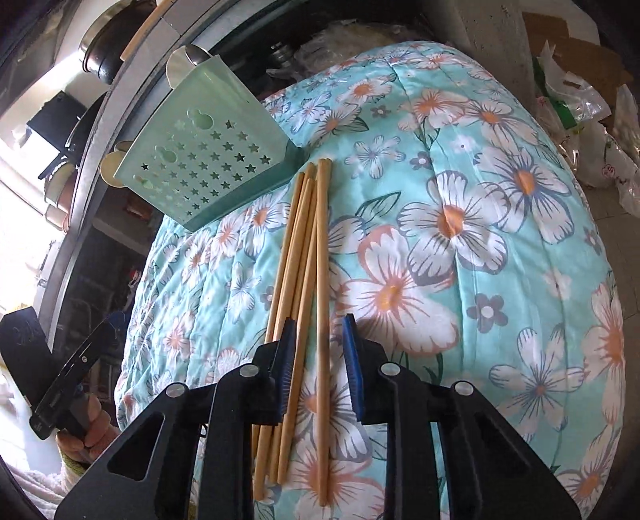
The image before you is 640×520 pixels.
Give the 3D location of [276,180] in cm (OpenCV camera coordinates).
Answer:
(-4.0, -8.2, 22.9)

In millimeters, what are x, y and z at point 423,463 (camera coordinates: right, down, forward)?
(26, 48, 41)

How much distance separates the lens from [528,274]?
0.265ft

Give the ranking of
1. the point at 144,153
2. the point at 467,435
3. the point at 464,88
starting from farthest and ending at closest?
the point at 144,153, the point at 464,88, the point at 467,435

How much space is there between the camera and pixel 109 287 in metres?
1.138

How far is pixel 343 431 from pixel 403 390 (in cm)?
6.1

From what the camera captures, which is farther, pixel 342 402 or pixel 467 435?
pixel 342 402

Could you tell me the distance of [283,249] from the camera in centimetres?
17.6

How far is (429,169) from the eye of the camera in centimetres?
13.3

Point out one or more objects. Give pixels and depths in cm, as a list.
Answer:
- chopsticks (308,256): 16.1 cm
- floral cloth (460,224): 11.1 cm

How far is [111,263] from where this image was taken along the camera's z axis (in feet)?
3.952

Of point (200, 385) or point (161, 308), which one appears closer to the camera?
point (200, 385)

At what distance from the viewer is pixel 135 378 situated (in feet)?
0.829

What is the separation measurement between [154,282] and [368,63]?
46.3cm

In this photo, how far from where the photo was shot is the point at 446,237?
113mm

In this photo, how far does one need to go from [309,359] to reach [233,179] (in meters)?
0.190

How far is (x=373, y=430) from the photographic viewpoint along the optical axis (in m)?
0.096

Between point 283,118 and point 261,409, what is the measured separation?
0.350m
